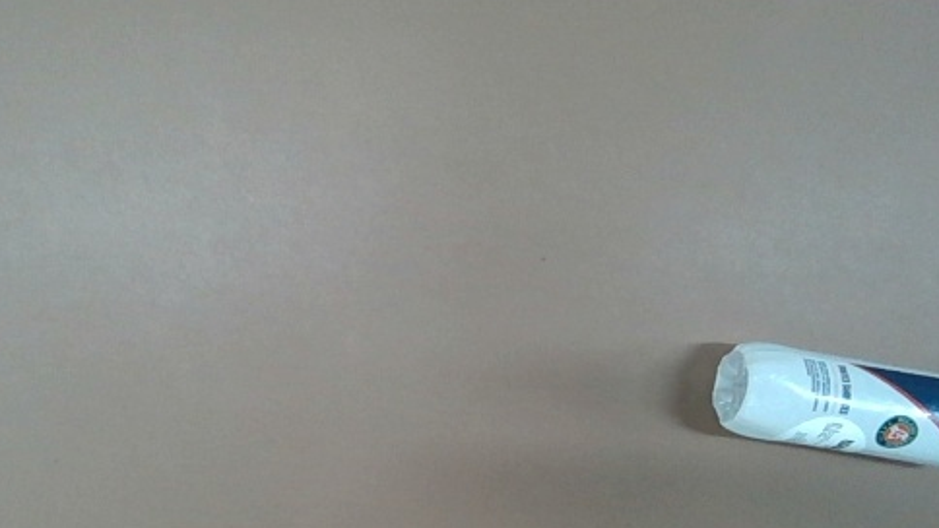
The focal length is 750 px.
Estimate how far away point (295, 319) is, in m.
0.62
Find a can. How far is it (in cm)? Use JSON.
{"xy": [777, 391], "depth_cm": 56.3}
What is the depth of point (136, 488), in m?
0.63
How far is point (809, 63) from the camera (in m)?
0.61
